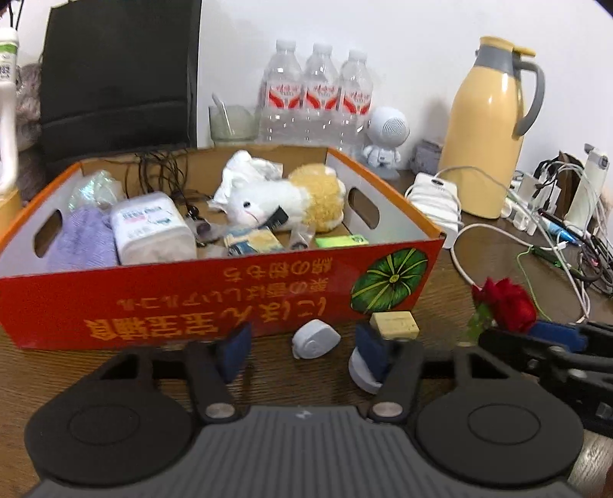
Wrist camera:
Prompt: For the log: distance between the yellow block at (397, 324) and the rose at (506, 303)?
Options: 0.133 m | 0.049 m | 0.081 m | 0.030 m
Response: 0.081 m

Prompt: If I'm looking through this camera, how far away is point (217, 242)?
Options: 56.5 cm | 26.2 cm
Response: 26.2 cm

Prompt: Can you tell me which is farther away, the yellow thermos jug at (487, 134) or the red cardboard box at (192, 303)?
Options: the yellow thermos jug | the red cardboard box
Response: the yellow thermos jug

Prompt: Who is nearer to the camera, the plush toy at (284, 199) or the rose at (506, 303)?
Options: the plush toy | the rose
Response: the rose

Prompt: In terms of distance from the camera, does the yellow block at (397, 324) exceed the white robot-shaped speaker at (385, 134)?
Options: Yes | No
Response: No

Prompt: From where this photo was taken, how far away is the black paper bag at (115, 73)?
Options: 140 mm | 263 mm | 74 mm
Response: 263 mm

